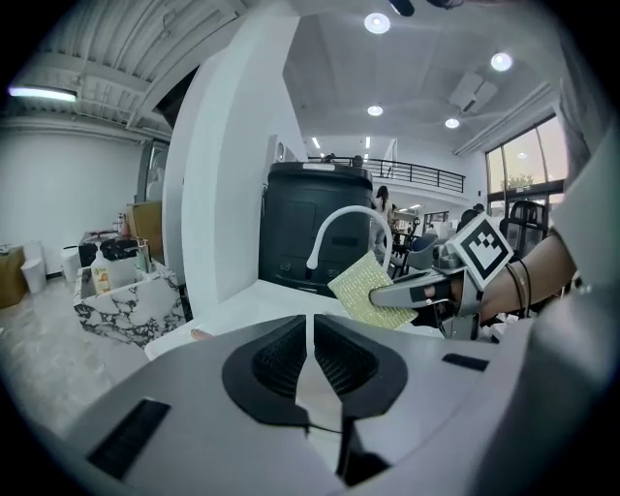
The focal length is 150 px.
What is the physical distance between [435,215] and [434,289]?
7910 mm

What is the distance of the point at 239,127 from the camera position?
15.40 inches

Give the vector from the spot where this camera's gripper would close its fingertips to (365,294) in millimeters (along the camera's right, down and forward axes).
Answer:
(78, 22, 97)

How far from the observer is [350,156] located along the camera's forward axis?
5.795 meters

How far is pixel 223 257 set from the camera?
1.478 ft

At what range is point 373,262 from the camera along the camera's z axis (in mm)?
207

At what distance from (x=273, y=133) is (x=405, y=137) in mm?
6067

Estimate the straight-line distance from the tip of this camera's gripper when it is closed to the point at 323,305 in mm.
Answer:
432

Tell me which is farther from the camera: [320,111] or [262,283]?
[320,111]

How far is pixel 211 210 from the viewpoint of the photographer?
1.287ft

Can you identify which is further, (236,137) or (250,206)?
(250,206)

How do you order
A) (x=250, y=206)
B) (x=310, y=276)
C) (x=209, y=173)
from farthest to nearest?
(x=310, y=276) → (x=250, y=206) → (x=209, y=173)

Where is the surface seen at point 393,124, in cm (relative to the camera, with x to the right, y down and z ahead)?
(331.1, -472.7, 425.9)

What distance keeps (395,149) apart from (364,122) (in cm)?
179.3

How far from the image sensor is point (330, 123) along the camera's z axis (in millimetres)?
4685

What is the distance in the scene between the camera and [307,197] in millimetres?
635

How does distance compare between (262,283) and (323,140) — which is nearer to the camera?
(262,283)

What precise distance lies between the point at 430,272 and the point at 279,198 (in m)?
0.640

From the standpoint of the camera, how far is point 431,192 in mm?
4934

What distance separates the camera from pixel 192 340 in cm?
26.7

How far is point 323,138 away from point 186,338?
22.641ft

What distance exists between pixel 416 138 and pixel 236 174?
24.683 feet

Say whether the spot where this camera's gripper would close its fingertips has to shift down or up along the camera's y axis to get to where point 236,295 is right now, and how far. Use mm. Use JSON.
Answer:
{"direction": "down", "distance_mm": 130}

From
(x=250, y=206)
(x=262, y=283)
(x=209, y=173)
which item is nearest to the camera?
(x=209, y=173)

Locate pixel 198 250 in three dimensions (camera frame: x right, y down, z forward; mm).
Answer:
(-389, 18, 443)

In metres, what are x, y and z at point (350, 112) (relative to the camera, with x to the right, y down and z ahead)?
(1.523, -4.895, 4.192)

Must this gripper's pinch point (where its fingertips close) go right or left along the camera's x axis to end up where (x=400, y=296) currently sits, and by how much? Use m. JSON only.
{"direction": "right", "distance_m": 0.109}
